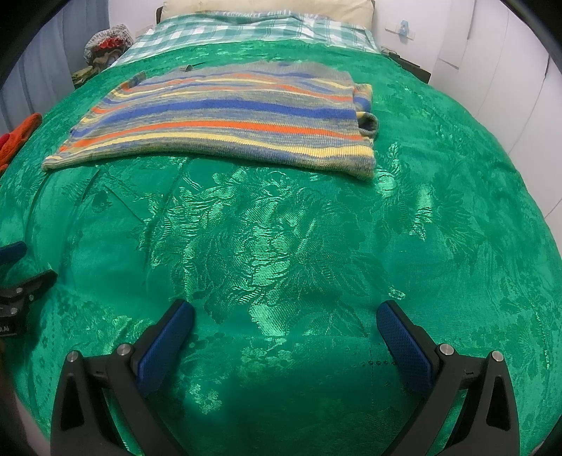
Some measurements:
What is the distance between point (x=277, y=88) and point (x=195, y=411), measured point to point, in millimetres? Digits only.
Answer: 252
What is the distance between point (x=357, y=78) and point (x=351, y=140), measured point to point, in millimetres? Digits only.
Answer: 218
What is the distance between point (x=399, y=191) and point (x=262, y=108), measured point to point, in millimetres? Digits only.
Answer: 125
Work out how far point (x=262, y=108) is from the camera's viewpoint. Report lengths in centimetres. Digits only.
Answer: 15.7
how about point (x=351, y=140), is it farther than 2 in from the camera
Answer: yes
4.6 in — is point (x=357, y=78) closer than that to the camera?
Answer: no
